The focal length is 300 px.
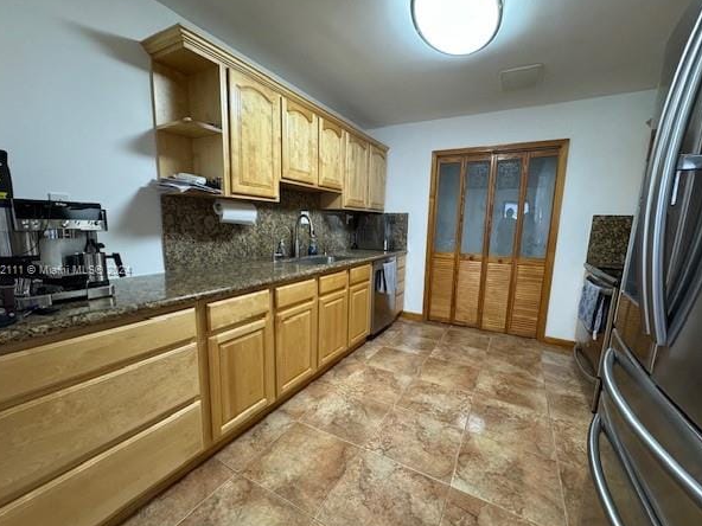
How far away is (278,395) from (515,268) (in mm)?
2674

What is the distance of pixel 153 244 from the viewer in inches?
67.1

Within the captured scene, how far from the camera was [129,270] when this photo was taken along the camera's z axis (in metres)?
1.60

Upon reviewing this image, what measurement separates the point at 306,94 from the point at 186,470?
2.88 metres

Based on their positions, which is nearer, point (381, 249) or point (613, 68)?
point (613, 68)

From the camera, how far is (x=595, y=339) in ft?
7.16

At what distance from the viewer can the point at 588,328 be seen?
2223 millimetres

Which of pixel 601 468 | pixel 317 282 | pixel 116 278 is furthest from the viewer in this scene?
pixel 317 282

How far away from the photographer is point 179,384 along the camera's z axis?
126 cm

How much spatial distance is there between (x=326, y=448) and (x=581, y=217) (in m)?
2.99

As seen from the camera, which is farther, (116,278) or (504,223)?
(504,223)

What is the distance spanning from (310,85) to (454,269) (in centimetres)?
237

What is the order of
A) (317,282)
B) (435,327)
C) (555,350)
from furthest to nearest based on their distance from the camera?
(435,327) → (555,350) → (317,282)

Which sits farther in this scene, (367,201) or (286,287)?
(367,201)

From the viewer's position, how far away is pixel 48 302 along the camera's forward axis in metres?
1.01

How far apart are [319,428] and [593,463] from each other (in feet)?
4.25

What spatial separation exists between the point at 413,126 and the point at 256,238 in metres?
2.26

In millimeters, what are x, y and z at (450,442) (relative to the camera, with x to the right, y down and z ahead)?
(543, 994, 1653)

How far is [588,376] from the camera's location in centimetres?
214

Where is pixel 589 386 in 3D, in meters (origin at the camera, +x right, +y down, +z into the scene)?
(1.77, 0.92, 2.25)

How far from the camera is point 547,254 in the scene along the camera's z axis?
3064mm

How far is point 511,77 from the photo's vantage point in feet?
7.77

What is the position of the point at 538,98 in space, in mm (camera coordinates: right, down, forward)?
(1679, -1467, 2790)
